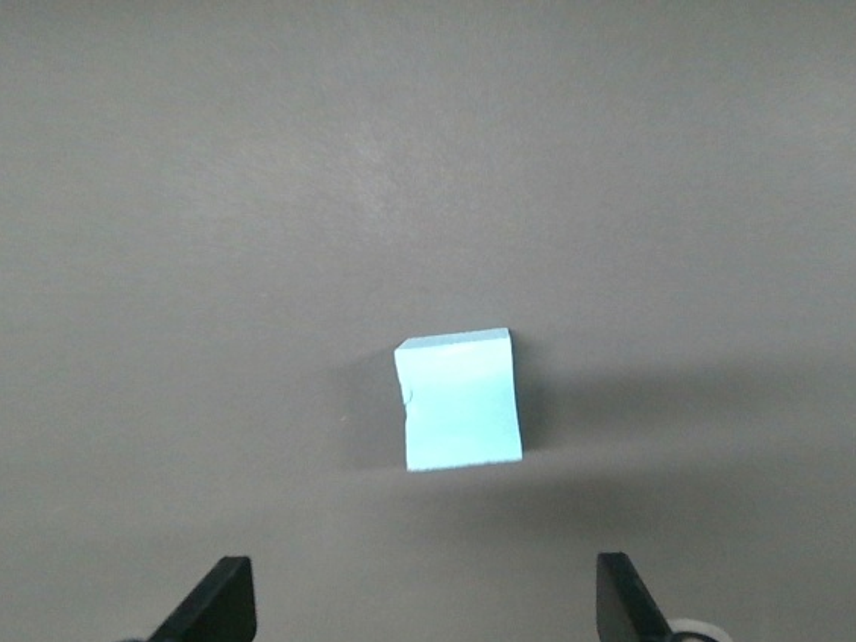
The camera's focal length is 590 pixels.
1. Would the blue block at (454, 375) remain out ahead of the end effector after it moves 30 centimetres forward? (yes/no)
no
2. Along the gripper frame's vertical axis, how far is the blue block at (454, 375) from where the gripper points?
up 4.9 centimetres
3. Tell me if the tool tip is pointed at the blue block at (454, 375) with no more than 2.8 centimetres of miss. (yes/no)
no
